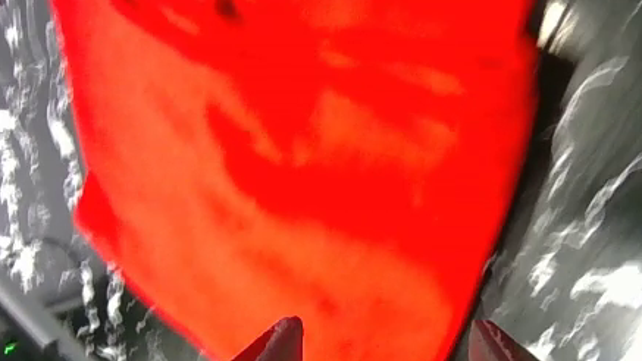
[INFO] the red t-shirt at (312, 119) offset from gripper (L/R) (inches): 1 left
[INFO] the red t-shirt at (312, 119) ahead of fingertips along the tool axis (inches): 4
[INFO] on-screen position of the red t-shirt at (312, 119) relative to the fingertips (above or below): above
